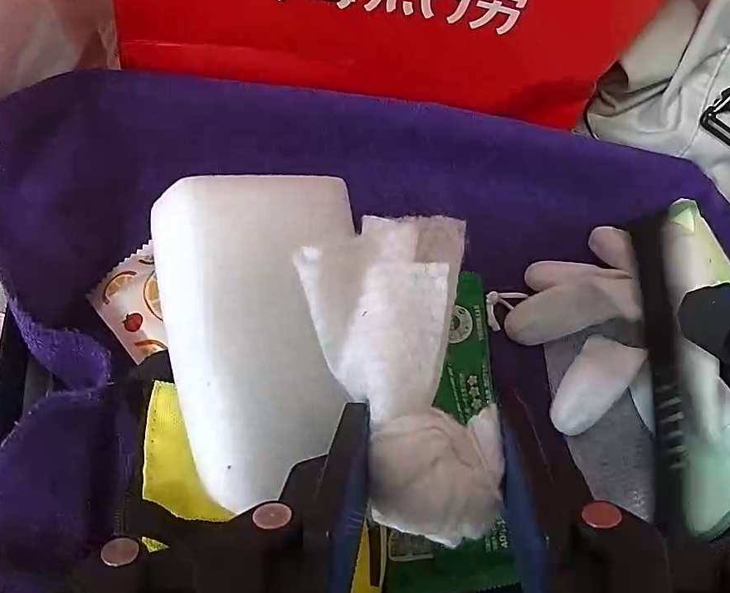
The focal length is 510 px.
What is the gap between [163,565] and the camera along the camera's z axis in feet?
0.239

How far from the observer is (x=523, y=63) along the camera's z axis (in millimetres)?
198

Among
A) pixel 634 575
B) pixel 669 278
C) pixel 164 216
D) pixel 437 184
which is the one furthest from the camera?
pixel 437 184

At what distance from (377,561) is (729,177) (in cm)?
29.1

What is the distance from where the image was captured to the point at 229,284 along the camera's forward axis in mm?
118

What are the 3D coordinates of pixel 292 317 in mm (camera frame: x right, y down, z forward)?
(-17, 5, 121)

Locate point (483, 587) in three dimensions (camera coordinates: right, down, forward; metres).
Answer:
(0.037, 0.098, 0.149)

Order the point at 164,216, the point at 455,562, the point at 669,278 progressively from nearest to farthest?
the point at 164,216, the point at 455,562, the point at 669,278

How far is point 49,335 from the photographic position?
13.0cm

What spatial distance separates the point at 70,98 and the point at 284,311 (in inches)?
5.23

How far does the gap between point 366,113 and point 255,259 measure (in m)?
0.111

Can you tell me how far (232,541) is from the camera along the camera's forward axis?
74mm

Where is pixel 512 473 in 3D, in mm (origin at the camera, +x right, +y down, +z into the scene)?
(29, 36, 96)

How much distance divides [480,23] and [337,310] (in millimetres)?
135

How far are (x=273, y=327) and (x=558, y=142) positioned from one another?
17.7 cm

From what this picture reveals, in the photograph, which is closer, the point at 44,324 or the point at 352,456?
the point at 352,456

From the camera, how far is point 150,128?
0.186 m

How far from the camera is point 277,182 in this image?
0.133 meters

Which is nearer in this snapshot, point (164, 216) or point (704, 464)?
point (164, 216)

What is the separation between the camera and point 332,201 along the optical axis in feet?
0.446

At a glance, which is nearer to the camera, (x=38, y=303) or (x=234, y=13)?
(x=38, y=303)

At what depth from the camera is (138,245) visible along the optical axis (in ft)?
0.601

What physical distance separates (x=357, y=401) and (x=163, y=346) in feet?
0.267
